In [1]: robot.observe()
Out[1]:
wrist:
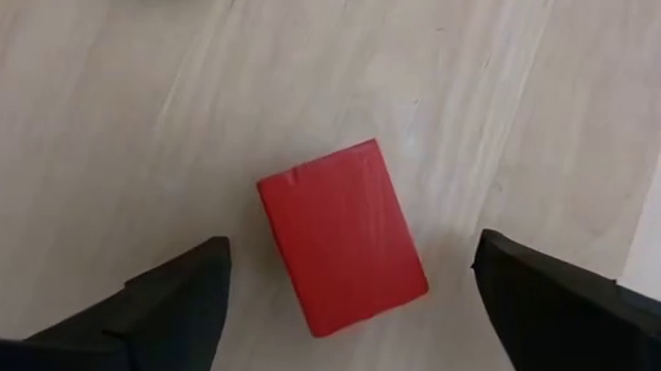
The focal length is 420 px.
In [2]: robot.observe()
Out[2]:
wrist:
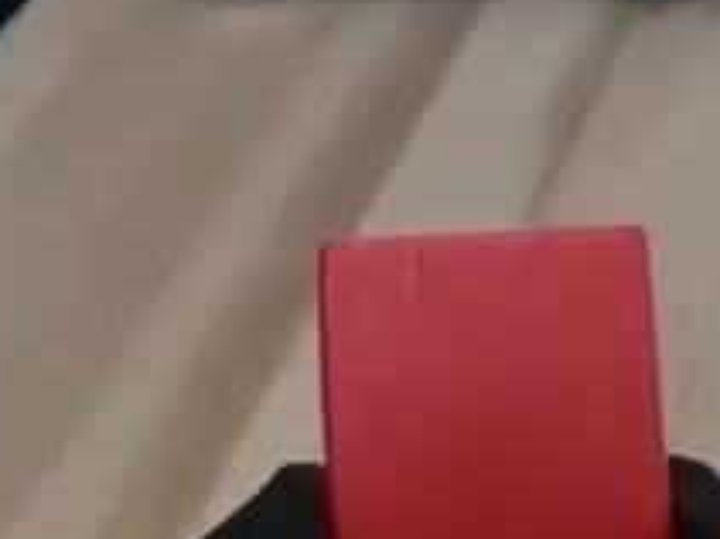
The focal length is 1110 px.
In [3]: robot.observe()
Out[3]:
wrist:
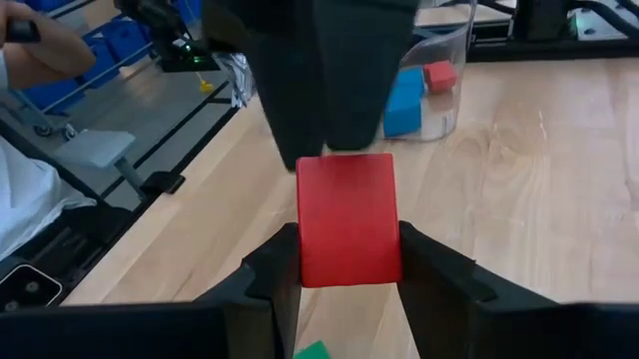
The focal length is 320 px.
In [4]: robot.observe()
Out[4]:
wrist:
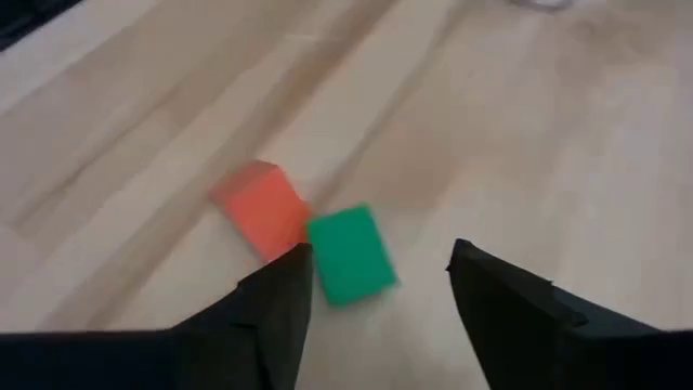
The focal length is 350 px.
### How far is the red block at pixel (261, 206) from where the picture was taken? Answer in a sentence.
I'd estimate 15.3 centimetres.

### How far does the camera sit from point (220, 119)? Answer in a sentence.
Point (220, 119) sits about 20.3 centimetres away.

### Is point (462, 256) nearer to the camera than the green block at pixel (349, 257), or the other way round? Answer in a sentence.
Point (462, 256) is nearer the lens.

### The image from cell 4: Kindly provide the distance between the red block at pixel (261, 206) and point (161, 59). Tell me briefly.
About 14.2 centimetres apart.

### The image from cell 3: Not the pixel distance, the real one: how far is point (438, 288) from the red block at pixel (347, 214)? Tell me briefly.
About 3.3 centimetres.

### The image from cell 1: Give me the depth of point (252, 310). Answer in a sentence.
It's roughly 11.0 centimetres from the lens.

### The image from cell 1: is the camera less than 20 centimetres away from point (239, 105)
yes

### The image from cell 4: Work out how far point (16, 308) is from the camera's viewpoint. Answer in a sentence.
It's about 15.4 centimetres away.

